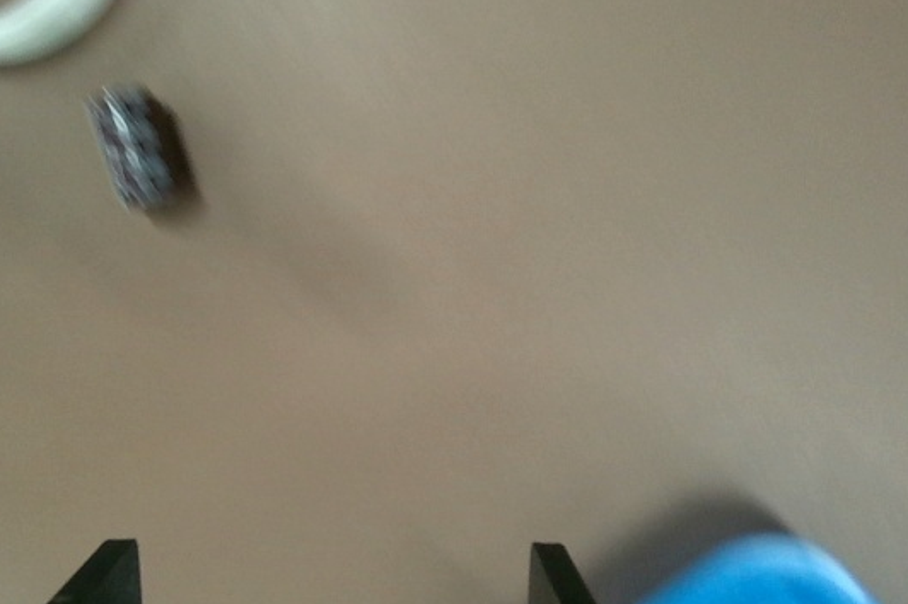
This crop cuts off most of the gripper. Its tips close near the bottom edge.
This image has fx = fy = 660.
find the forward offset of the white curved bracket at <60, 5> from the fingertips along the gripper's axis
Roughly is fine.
6 inches ahead.
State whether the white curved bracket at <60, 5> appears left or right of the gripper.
Should be left.
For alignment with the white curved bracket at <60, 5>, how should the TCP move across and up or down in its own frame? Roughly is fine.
Shift 5 inches to the left and 8 inches up.
